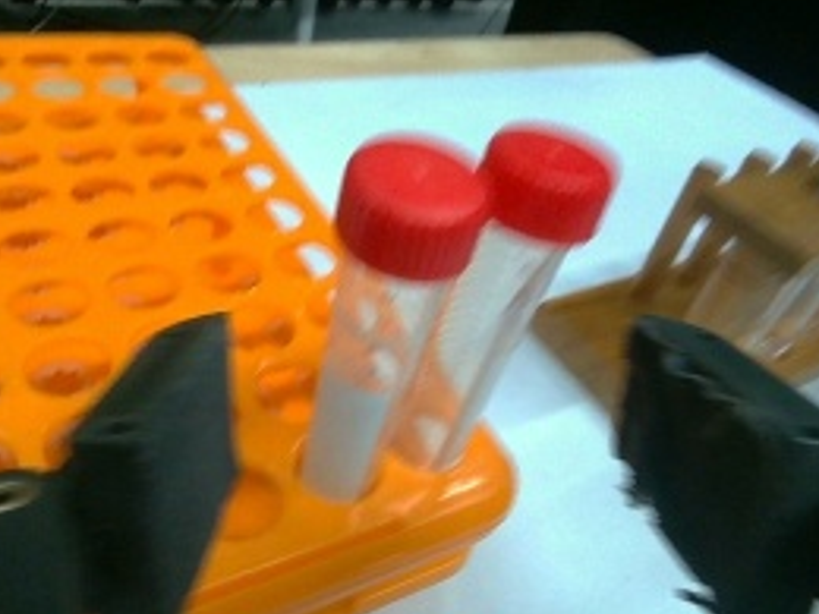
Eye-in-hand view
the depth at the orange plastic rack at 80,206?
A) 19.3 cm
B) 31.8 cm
A)
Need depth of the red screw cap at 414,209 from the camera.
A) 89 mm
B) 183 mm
A)
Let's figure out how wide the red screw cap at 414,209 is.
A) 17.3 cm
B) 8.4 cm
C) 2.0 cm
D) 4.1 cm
C)
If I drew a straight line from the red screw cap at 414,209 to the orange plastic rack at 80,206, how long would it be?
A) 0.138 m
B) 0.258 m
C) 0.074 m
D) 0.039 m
A)
